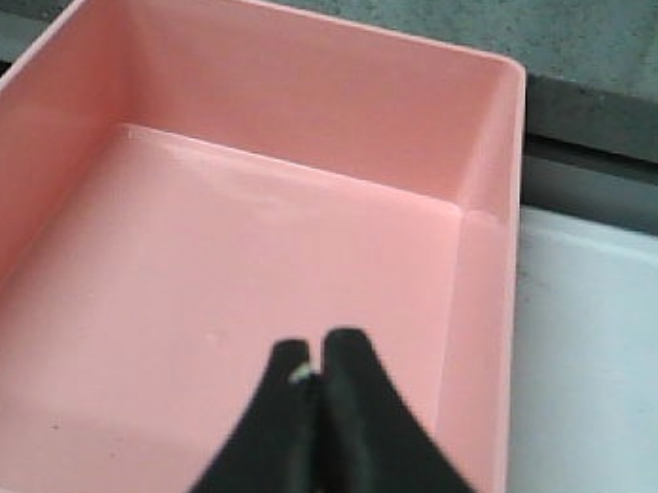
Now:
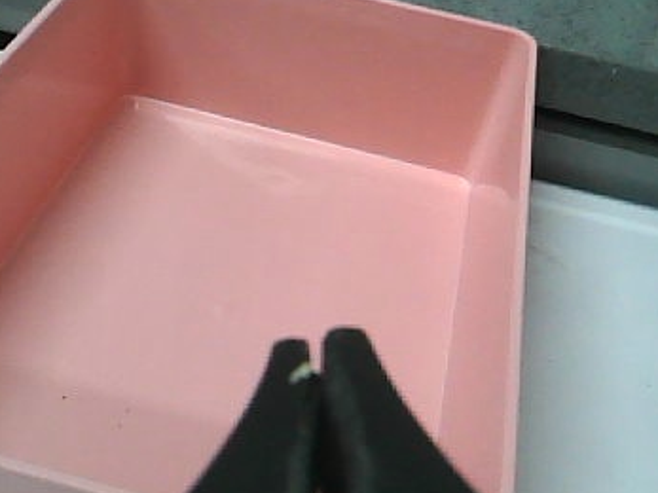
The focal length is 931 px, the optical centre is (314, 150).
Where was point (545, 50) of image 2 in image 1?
[534, 77]
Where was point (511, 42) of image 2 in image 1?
[500, 70]
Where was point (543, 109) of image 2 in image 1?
[533, 135]
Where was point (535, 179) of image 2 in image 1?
[525, 205]
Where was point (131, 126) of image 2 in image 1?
[125, 154]
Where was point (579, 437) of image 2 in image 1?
[571, 463]
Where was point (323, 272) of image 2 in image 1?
[315, 299]
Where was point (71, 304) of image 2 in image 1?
[63, 333]
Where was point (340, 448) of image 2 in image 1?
on the gripper
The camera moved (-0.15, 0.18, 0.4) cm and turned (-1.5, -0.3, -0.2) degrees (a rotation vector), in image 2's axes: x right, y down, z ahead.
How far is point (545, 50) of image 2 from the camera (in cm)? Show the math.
In image 1: (534, 77)
Lens distortion: small
Without the rotation = (534, 77) rotated by (1.5, 0.3, 0.2) degrees = (540, 53)
Parallax in x = 540 - 545 = -5 px, too small to triangulate
Estimated depth: about 50.6 cm
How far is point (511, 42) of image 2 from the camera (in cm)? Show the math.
In image 1: (500, 70)
Lens distortion: small
Without the rotation = (500, 70) rotated by (1.5, 0.3, 0.2) degrees = (506, 46)
Parallax in x = 506 - 511 = -5 px, too small to triangulate
Estimated depth: about 49.8 cm
